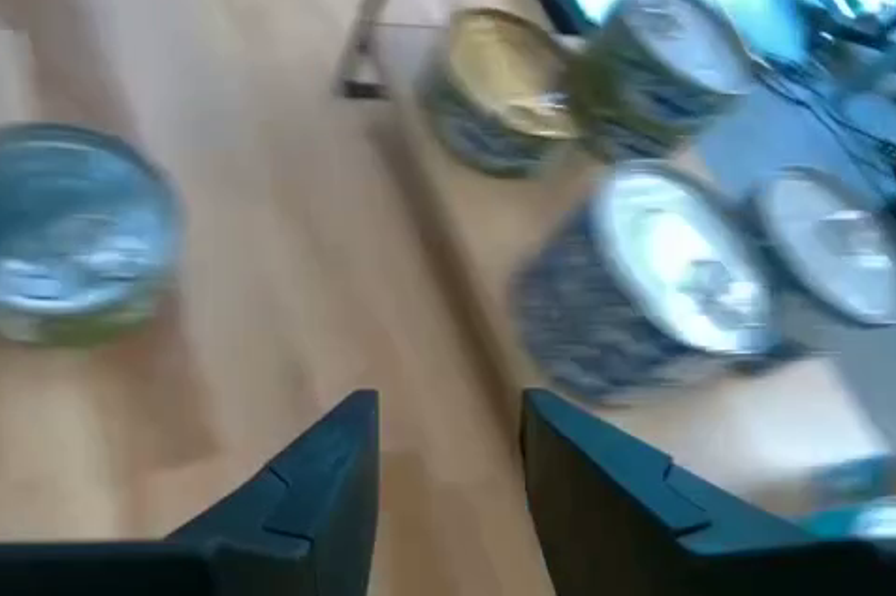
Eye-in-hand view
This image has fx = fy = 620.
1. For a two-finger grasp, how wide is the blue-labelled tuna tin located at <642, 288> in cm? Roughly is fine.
10
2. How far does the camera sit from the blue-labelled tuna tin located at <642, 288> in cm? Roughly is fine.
21
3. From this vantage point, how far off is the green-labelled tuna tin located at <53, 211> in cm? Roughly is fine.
23
